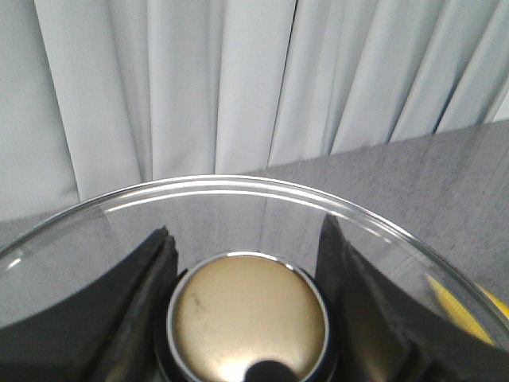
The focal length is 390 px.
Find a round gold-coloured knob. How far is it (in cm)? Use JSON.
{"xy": [247, 321], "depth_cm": 9.3}
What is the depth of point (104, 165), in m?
0.499
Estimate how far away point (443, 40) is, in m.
0.634
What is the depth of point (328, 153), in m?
0.692
